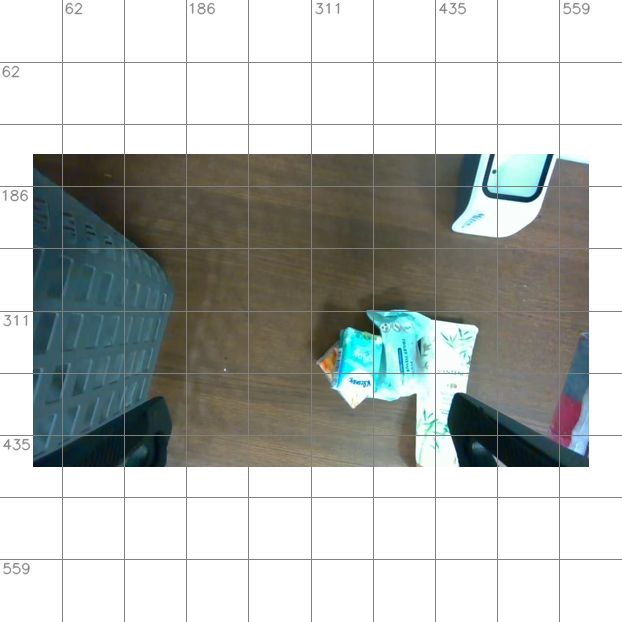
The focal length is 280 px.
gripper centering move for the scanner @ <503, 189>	Right by 0.24 meters / up by 0.06 meters.
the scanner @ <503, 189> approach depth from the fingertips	0.30 meters.
